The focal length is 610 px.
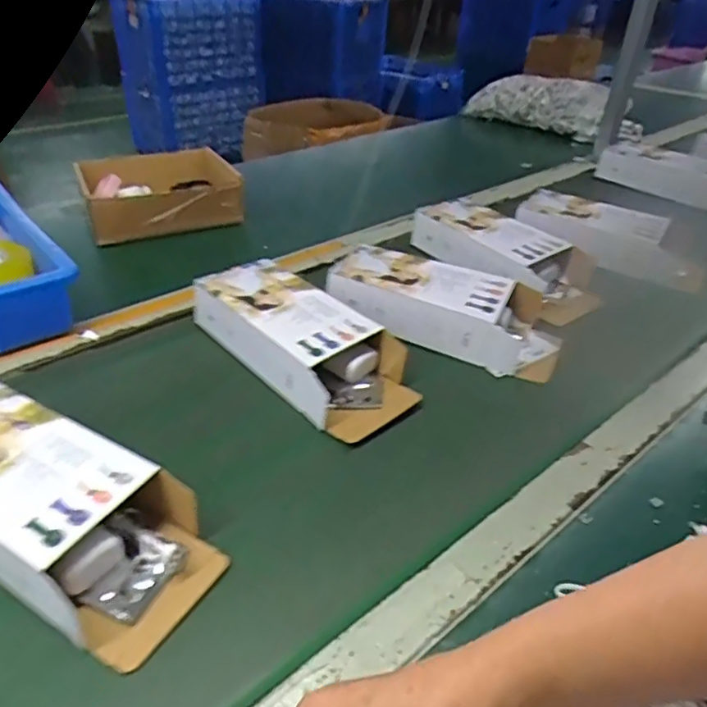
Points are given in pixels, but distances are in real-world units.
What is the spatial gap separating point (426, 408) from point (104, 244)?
0.52 metres

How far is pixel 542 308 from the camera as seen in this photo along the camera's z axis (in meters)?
0.71

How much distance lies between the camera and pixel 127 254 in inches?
32.53

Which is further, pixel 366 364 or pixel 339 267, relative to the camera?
pixel 339 267

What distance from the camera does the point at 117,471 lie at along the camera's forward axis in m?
0.43

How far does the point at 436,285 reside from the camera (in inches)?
26.13

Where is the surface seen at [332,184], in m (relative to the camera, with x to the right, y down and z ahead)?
(-0.061, -0.490, 1.766)

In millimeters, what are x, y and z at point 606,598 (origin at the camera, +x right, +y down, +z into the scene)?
(117, 113, 280)

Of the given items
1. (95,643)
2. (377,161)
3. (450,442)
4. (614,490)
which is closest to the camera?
(95,643)

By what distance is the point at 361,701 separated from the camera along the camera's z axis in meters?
0.26

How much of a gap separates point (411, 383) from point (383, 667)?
27.5 centimetres

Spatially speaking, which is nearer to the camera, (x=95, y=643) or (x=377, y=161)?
(x=95, y=643)

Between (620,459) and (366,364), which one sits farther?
(366,364)

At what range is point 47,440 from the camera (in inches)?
17.72

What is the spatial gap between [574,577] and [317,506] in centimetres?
24.9

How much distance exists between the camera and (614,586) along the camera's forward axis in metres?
0.28

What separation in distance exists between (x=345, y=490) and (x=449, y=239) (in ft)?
1.22

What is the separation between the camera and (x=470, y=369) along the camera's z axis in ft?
2.06

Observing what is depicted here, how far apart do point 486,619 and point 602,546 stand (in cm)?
11.1

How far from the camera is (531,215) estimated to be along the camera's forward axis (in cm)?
82.1

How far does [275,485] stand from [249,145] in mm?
2213

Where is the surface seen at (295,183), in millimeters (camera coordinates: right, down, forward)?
(-172, -507, 1812)

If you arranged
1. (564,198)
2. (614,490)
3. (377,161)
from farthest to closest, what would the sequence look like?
1. (377,161)
2. (564,198)
3. (614,490)
